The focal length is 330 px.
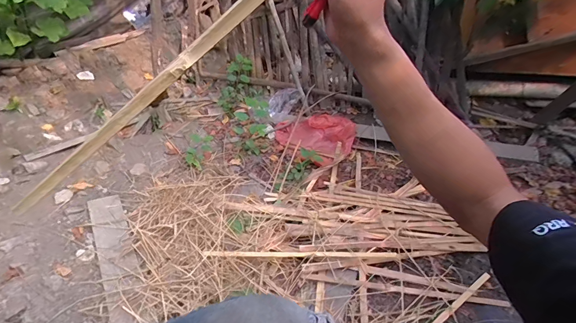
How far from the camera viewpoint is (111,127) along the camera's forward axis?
0.429m

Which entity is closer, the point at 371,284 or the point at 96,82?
the point at 371,284

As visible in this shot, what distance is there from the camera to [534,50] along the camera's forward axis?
5.053ft

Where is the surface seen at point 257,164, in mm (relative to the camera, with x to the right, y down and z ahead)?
(-136, 15, 1505)

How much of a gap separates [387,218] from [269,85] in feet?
3.517

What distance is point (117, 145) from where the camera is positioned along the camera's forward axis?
1487mm

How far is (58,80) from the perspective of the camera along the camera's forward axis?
162.2 cm

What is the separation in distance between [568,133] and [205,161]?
1.677m

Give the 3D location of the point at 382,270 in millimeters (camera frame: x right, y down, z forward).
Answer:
(294, 338, 1038)

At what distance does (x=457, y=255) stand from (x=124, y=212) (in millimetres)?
1162

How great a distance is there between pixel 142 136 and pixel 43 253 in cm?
67.2

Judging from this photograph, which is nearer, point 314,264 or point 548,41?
point 314,264

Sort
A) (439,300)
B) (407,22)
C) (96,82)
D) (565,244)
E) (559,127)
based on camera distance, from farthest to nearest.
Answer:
(96,82) → (559,127) → (407,22) → (439,300) → (565,244)

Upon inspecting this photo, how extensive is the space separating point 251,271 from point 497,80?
1511mm

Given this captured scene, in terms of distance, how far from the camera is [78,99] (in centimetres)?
164.7

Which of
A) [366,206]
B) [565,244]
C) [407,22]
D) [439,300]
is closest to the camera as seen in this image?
[565,244]

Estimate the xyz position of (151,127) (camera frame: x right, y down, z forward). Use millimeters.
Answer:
(-654, -163, 1596)

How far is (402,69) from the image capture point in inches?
13.29

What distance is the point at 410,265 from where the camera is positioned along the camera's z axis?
104.5 cm

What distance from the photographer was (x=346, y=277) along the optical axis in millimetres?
1017

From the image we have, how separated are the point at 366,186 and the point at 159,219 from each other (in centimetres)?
81.1

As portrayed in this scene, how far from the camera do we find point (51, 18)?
139.8 cm

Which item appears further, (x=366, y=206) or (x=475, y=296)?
(x=366, y=206)
